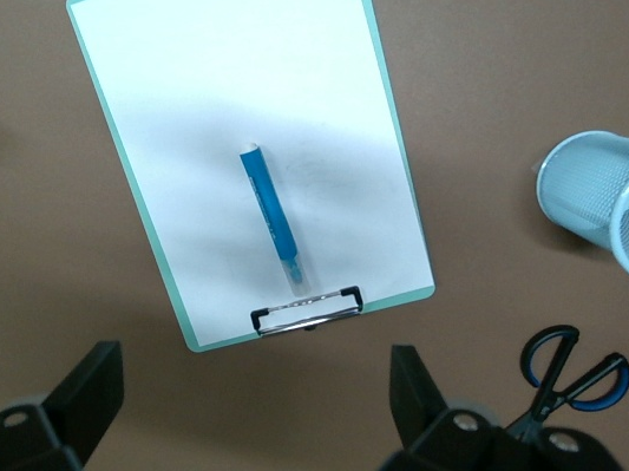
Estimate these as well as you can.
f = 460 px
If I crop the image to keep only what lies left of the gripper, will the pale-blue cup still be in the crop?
no
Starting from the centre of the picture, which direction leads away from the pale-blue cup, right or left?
left
